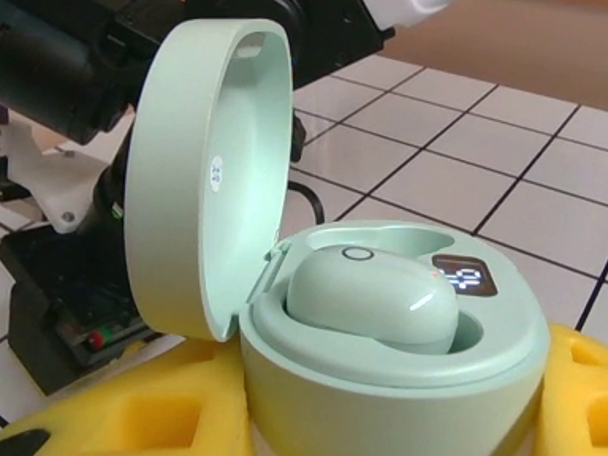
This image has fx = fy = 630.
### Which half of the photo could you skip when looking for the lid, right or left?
right

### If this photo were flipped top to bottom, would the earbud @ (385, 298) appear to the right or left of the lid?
right

